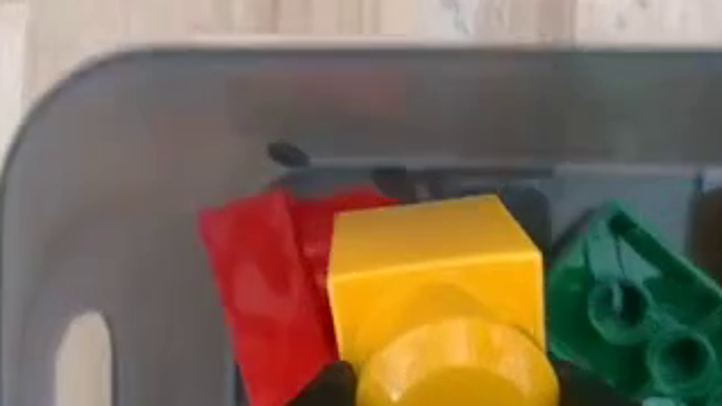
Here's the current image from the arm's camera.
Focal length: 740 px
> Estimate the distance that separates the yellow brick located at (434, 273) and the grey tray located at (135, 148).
5.2 cm
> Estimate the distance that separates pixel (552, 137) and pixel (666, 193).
3.8 cm
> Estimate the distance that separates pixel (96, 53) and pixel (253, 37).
4.2 cm
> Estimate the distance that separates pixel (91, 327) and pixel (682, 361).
11.4 cm
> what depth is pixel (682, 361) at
14.5 cm
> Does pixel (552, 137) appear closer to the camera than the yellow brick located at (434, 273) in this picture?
No
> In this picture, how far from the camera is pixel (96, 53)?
19.6 cm
